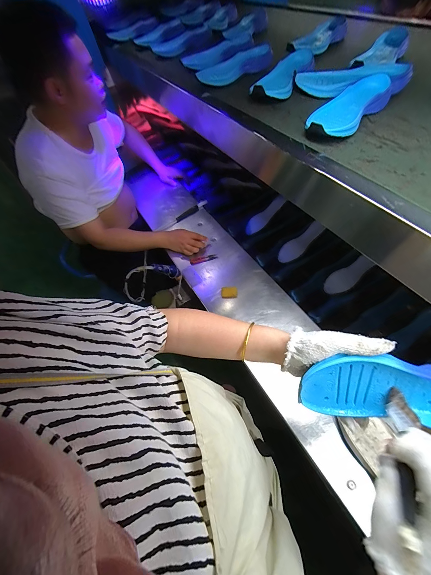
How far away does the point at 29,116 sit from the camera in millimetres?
765

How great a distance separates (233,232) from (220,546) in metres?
0.950

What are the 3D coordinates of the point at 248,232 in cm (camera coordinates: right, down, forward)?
(13.5, -22.5, 100.0)

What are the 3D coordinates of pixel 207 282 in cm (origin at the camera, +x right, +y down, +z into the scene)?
(-3.0, -1.8, 85.5)

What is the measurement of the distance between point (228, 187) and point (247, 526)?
1.166m

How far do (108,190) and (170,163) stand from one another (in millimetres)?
589

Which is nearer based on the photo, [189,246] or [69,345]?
[69,345]

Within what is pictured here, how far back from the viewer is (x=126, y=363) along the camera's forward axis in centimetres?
25.2

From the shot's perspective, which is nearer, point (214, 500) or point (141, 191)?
point (214, 500)

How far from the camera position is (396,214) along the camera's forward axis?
34.5cm

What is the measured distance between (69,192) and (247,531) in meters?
0.930

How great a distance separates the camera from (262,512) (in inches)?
9.94

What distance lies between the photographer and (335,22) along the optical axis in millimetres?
791

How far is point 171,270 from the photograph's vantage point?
2.657ft

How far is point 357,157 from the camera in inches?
17.09

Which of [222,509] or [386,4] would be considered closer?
[222,509]

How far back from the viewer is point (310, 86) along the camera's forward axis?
22.75 inches

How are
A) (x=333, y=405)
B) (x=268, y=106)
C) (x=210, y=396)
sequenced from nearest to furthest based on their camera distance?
(x=210, y=396) → (x=333, y=405) → (x=268, y=106)

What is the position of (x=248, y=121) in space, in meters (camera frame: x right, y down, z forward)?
(0.081, -0.409, 0.598)

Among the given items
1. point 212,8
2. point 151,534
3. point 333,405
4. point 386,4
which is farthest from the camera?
point 212,8

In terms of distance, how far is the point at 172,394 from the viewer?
0.259 metres

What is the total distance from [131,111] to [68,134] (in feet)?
3.370

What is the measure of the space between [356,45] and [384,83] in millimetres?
553
